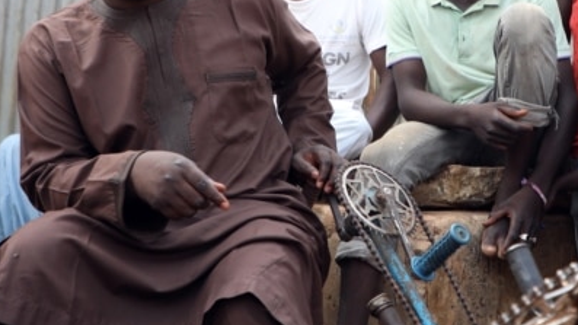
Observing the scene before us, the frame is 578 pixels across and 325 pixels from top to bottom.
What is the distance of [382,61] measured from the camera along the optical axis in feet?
17.7

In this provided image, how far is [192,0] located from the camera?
3701 millimetres

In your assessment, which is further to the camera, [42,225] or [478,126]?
[478,126]

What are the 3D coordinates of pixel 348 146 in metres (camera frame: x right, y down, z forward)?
(0.26, -0.07, 4.98)

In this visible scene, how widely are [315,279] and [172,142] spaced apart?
24.7 inches

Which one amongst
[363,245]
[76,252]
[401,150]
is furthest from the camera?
[401,150]

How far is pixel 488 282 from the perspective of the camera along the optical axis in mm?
4389

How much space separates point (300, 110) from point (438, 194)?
102cm

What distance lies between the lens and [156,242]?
3318 millimetres

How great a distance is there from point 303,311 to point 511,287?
5.20ft

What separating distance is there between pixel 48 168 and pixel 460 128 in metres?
1.80

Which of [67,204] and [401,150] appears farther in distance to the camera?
[401,150]

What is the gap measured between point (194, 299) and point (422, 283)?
124 centimetres

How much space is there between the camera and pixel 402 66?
4840 millimetres

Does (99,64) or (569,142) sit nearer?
(99,64)

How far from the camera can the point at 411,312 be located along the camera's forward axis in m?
3.15

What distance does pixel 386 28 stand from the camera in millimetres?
5027

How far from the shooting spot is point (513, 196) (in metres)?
4.32

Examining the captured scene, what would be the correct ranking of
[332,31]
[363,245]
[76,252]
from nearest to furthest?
[76,252], [363,245], [332,31]

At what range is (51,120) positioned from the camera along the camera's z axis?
3578 mm

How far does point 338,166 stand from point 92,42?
2.91 feet

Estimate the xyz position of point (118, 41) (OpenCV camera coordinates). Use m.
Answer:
(-0.55, -0.39, 3.62)

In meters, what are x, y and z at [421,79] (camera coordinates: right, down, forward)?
(0.56, -0.35, 4.83)
